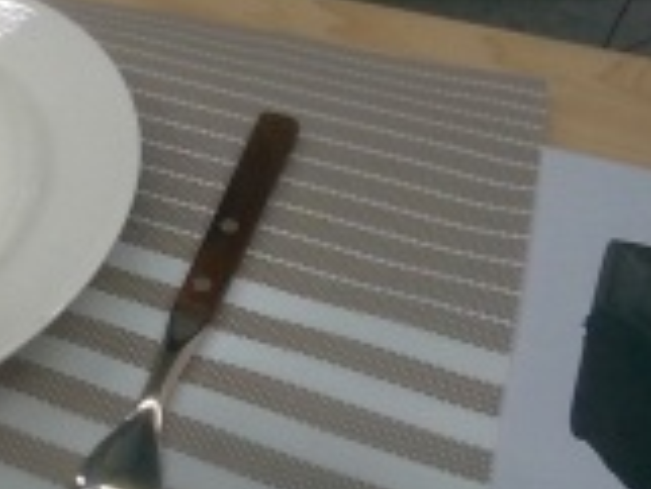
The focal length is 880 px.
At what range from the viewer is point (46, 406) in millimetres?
256

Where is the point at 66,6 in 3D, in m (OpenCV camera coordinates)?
(-0.123, -0.115, 0.404)

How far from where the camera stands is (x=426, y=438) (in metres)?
0.27

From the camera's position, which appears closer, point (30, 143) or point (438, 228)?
point (30, 143)

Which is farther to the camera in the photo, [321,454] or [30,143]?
[30,143]

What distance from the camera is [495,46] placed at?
0.43m

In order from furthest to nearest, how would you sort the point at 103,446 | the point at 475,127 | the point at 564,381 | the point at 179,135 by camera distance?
the point at 475,127 > the point at 179,135 > the point at 564,381 > the point at 103,446

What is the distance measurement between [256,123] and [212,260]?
0.229 feet

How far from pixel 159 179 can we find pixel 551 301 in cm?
14.0

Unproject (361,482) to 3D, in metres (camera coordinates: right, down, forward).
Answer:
(0.009, 0.068, 0.259)

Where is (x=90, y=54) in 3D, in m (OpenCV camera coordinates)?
(-0.085, -0.069, 0.309)

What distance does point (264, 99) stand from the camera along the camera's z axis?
36.0 cm

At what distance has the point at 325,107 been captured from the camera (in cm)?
36.1

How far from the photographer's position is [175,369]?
26.9 cm

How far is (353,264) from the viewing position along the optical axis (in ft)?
1.02

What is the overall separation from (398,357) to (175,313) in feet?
0.23

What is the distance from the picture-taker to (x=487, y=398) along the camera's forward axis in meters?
0.28

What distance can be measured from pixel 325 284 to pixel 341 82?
10.9 cm

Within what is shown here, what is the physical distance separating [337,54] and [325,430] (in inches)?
7.48

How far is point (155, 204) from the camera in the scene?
1.031 ft

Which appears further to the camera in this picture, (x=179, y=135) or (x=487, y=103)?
(x=487, y=103)

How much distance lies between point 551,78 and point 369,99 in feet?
0.31

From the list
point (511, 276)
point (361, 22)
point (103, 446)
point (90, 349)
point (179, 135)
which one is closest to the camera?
point (103, 446)
